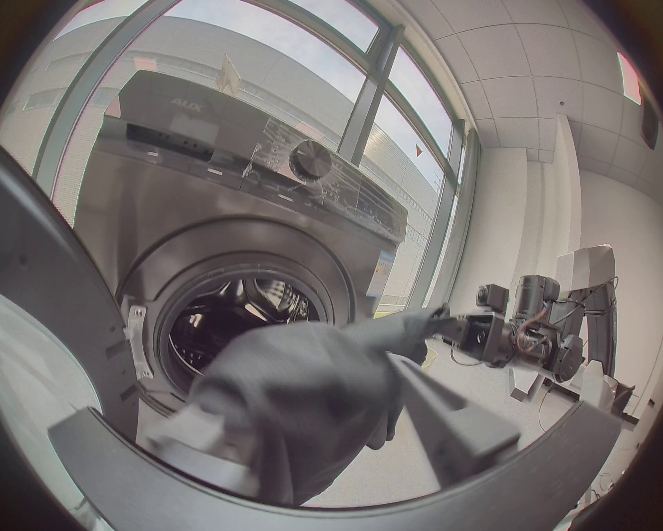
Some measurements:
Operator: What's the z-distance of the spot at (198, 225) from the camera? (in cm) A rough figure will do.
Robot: 20 centimeters
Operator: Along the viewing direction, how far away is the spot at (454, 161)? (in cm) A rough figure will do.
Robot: 174 centimeters
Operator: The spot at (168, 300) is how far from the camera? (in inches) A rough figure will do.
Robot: 8 inches
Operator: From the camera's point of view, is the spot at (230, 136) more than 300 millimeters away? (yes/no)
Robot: no
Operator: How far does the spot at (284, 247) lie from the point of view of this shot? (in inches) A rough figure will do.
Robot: 11 inches
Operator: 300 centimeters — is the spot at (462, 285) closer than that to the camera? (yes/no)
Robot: yes
